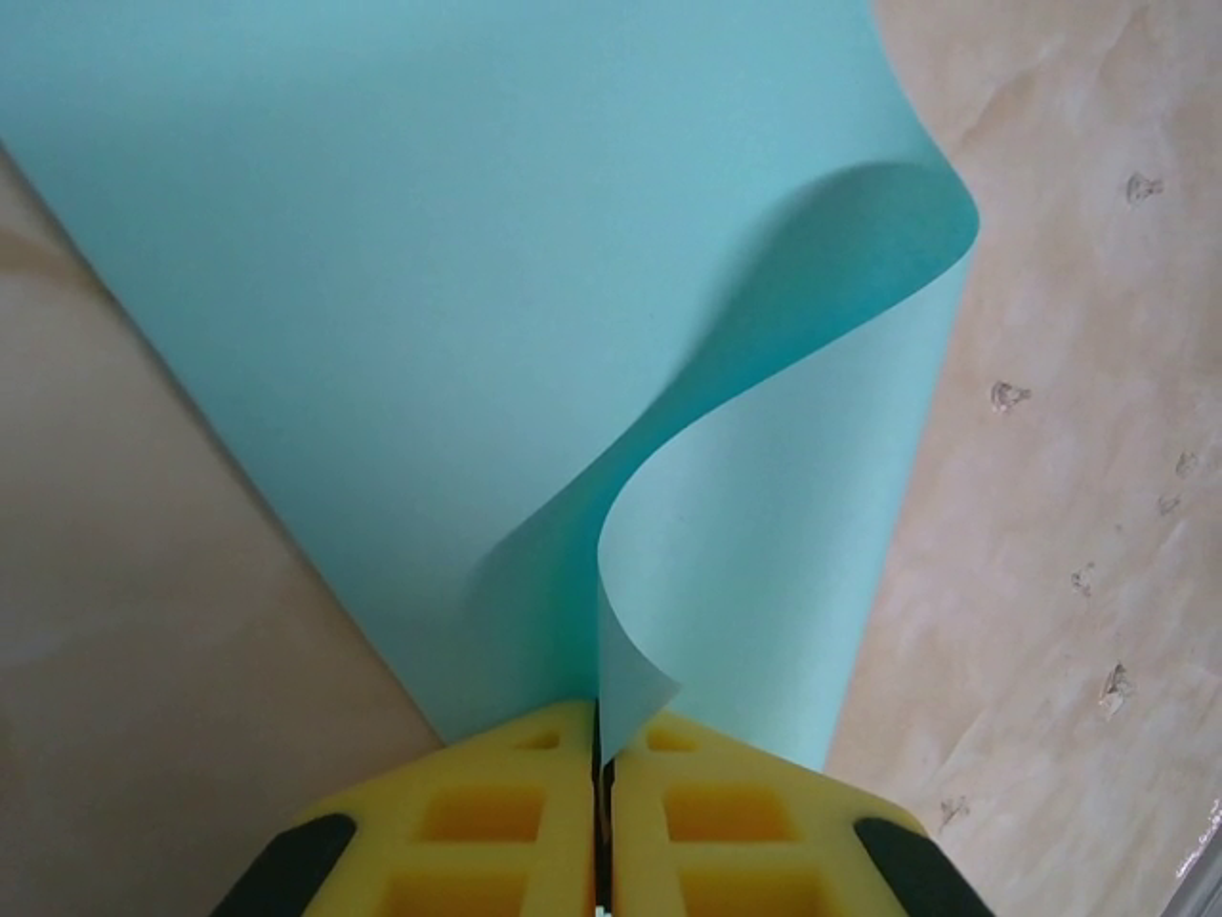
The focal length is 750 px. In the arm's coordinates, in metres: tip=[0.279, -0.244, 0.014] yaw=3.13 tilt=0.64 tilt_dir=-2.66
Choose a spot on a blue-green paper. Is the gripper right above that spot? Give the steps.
Blue-green paper: pixel (480, 287)
Where the gripper would land: (596, 732)
Offset right in the image ≈ -0.016 m
Offset up in the image ≈ 0.055 m
Image right, in the arm's axes = (cos(yaw), sin(yaw)) = (cos(3.13), sin(3.13)) = (-1.000, 0.012)
Image up, in the arm's axes = (-sin(yaw), cos(yaw)) = (-0.012, -1.000)
Move = offset right · image right + offset up · image up = -0.016 · (-1.000, 0.012) + 0.055 · (-0.012, -1.000) = (0.015, -0.055) m
Goal = tip + move = (0.279, -0.244) + (0.015, -0.055) = (0.294, -0.299) m
Length of the move = √(0.015² + (-0.055)²) = 0.057 m
Lined up (within 0.02 m)? 0.057 ≥ 0.02, so no
